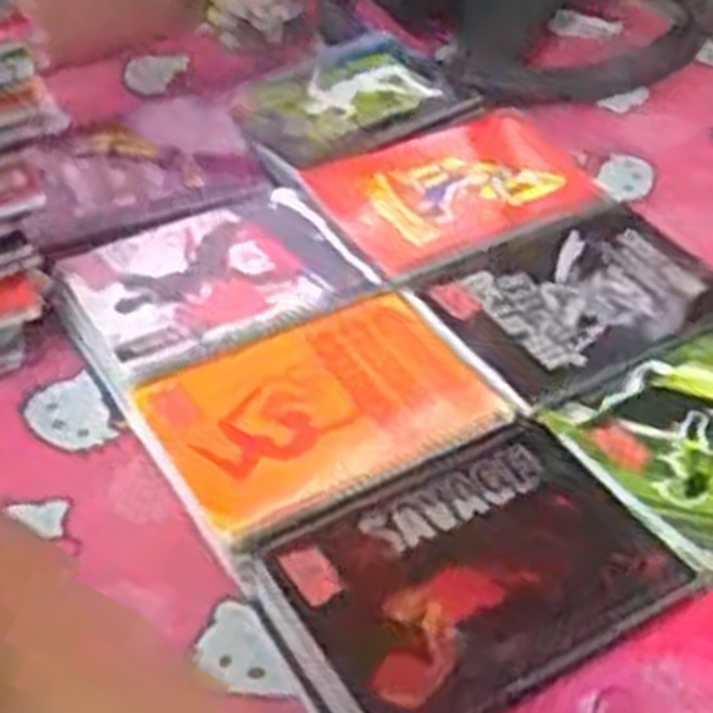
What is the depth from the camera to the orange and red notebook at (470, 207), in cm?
108.6
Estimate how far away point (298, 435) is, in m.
0.861
